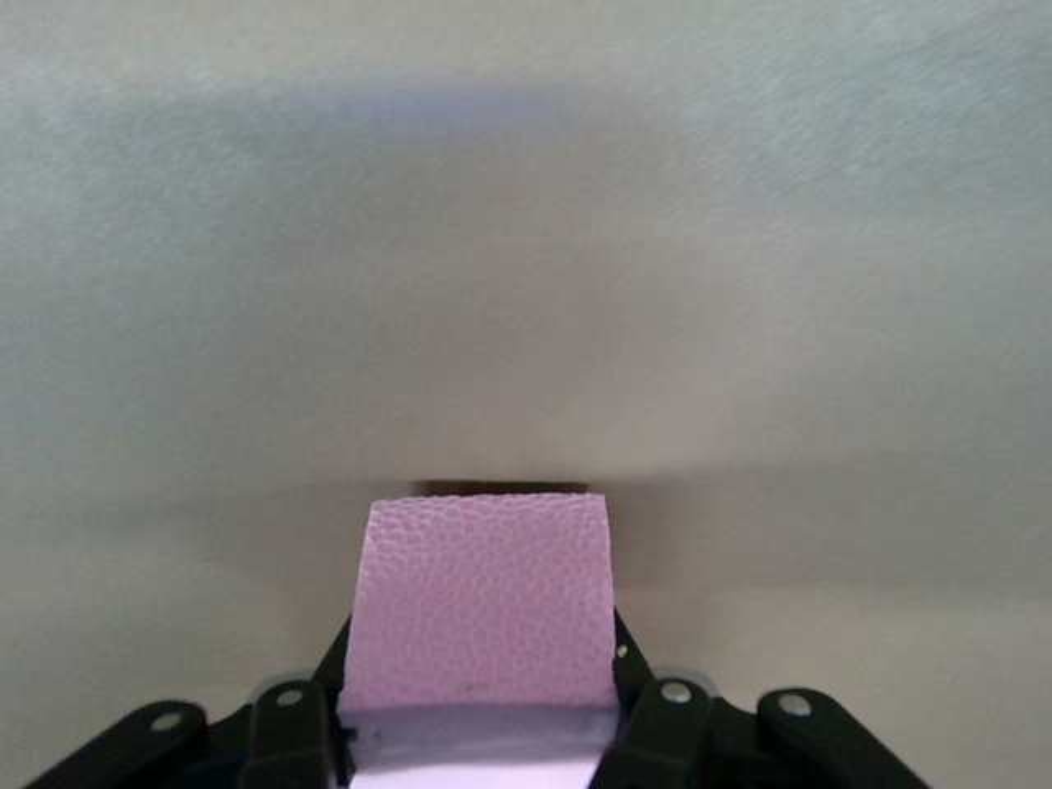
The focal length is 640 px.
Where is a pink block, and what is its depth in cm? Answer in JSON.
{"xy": [484, 600], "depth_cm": 13.9}
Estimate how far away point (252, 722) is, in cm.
10.6
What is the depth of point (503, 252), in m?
0.151
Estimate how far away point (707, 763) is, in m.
0.103
